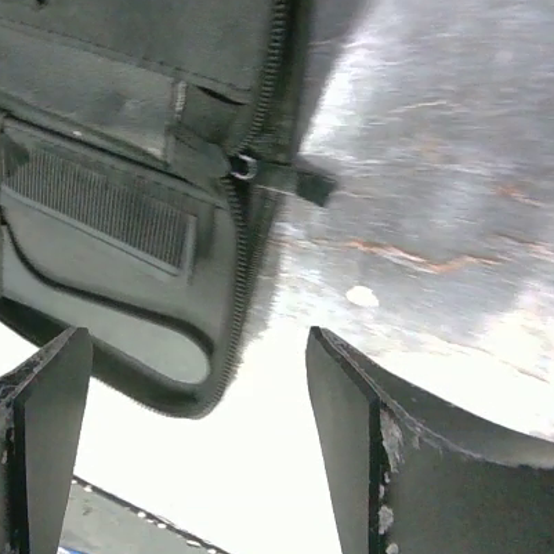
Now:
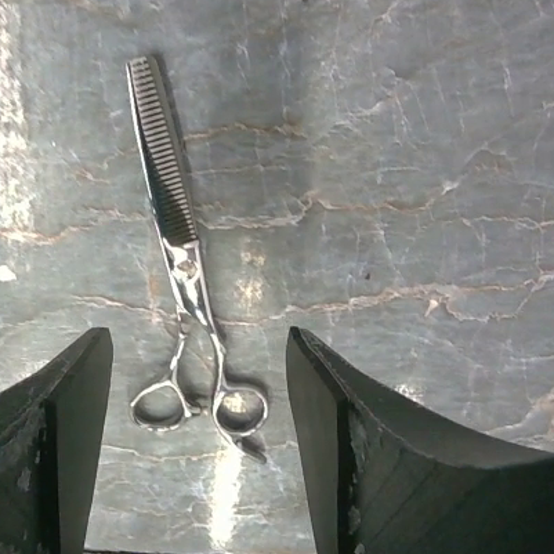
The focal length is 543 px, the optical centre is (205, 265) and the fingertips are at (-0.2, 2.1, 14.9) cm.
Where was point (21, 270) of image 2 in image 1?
[384, 296]
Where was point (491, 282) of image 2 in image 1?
out of view
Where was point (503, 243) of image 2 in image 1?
out of view
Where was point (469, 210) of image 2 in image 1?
out of view
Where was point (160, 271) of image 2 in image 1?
out of view
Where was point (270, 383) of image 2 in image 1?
out of view
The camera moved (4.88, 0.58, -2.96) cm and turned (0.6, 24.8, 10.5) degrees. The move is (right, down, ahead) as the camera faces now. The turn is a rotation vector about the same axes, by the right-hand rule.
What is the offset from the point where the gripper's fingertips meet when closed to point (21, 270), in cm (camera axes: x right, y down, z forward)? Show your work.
Same point in image 1: (384, 296)
Lens distortion: small
Without the rotation = (384, 296) rotated by (-0.6, -24.8, -10.5) degrees = (147, 290)
Disparity in x = 147 − 21 = 126 px
Pixels from centre = 147 − 205 = -58 px
Depth = (focal length × move right − pixels from centre × move ahead) ÷ disparity = (543 × 4.88 − (-58) × (-2.96)) ÷ 126 = (2649.84 − 171.68) ÷ 126 = 2478.16 ÷ 126 = 19.7 cm
Right of the camera = (x − centre x) × depth ÷ focal length = (21 − 205) × 19.7 ÷ 543 = -6.7 cm
Down from the camera = (y − centre y) × depth ÷ focal length = (270 − 265) × 19.7 ÷ 543 = 0.2 cm
Offset = (right, down, depth) − fingertips = (-6.7, 0.2, 19.7) − (-0.2, 2.1, 14.9) = (-6.5, -1.9, 4.8) cm
Would closing now pinch that exact spot? no
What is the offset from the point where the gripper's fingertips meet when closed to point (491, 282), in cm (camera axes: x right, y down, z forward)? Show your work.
Same point in image 1: out of view, so can't triangulate
Depth ≈ 19.7 cm
Right of the camera = (x − centre x) × depth ÷ focal length = (491 − 205) × 19.7 ÷ 543 = 10.4 cm
Down from the camera = (y − centre y) × depth ÷ focal length = (282 − 265) × 19.7 ÷ 543 = 0.6 cm
Offset = (right, down, depth) − fingertips = (10.4, 0.6, 19.7) − (-0.2, 2.1, 14.9) = (10.6, -1.5, 4.8) cm
Would closing now pinch that exact spot? no
